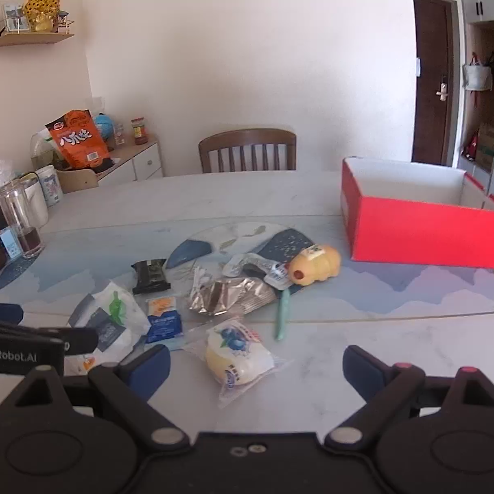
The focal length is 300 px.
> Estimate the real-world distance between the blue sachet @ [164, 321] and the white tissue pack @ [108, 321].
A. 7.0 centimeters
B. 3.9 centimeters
A.
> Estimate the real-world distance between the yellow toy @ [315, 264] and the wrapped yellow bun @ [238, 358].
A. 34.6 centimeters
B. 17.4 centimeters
B.
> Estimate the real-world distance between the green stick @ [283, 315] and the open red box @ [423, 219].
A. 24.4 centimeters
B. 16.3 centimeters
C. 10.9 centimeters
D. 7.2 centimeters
A.
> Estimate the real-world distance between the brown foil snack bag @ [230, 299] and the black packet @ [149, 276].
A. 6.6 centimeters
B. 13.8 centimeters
B.
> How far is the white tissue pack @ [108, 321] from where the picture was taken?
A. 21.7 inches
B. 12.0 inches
B.
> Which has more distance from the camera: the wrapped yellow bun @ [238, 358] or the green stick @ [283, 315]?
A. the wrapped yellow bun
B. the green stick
B.
